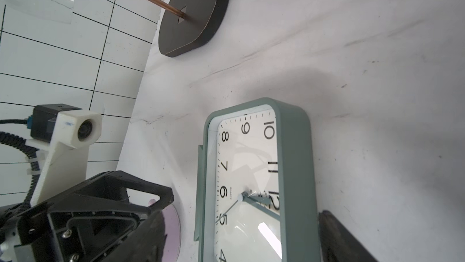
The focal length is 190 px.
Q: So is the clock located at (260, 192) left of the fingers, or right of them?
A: right
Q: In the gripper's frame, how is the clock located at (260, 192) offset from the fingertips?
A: right 1.3 cm; down 3.5 cm; forward 4.8 cm
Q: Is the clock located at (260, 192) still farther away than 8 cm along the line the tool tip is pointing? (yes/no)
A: no
